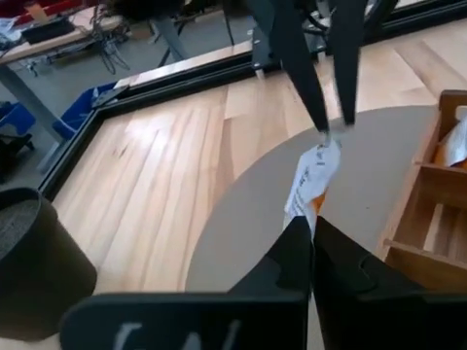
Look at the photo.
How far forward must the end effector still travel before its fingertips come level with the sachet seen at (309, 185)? 7 mm forward.
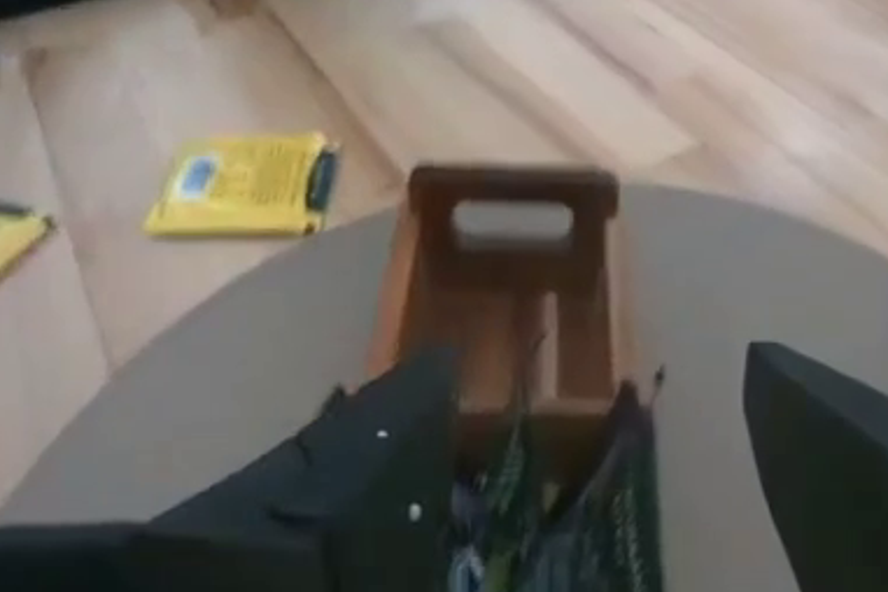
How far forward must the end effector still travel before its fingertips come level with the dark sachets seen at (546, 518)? 67 mm forward.
